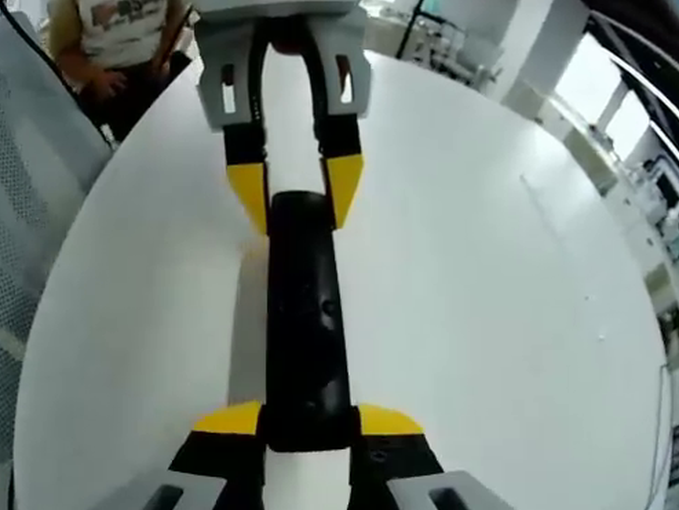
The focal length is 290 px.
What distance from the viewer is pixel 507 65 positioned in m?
2.493

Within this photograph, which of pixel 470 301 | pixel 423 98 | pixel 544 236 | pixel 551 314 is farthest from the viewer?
pixel 423 98

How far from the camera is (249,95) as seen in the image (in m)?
0.142

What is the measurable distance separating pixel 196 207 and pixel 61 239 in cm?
14.5

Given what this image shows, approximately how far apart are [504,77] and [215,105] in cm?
382.0

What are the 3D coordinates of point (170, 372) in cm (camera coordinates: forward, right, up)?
(14.1, -9.9, -7.0)

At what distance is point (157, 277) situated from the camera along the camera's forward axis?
171mm

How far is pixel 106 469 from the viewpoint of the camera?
9.2 centimetres

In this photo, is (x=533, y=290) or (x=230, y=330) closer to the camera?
(x=230, y=330)

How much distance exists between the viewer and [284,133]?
300 mm

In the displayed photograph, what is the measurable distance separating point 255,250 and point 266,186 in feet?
0.175

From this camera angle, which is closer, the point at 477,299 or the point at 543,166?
the point at 477,299

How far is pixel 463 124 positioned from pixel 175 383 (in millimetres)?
576

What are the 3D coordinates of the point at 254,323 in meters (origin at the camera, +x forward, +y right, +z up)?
(0.176, -0.054, -0.044)

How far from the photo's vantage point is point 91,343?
130 millimetres

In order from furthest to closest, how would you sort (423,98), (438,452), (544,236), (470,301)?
(423,98)
(544,236)
(470,301)
(438,452)

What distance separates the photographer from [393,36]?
160.8 centimetres

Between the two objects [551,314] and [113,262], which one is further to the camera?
[551,314]

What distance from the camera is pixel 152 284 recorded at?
0.548ft

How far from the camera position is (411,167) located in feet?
1.070

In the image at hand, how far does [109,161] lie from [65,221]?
0.247ft

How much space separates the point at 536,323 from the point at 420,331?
15.3 cm

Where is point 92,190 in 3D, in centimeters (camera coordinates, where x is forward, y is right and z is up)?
(19.0, -22.1, 6.2)
